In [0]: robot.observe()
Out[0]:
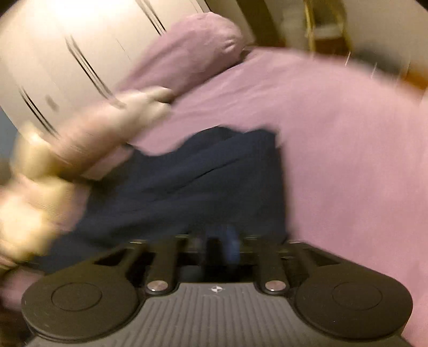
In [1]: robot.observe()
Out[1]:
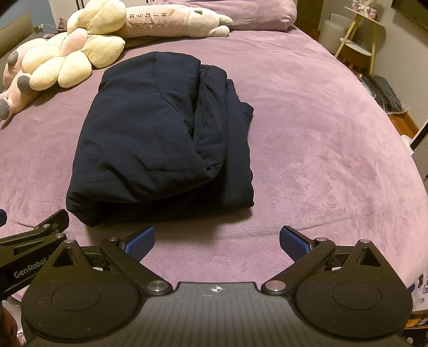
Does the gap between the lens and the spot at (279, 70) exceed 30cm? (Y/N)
Y.

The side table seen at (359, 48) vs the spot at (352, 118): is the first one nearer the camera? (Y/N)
N.

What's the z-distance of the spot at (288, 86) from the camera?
44.1cm from the camera.

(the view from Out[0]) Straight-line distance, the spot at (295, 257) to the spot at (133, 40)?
About 207.2cm, straight-line.

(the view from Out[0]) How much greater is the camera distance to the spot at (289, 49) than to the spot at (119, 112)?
120.7cm farther.

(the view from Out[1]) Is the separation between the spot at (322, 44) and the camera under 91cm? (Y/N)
N.

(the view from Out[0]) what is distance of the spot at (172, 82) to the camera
Its depth is about 57.4cm.

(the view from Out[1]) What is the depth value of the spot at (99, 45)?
52.1cm, roughly.

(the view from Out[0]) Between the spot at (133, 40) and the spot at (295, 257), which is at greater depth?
That would be the spot at (133, 40).

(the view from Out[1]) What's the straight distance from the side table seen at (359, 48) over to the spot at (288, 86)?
Roughly 191.6cm.

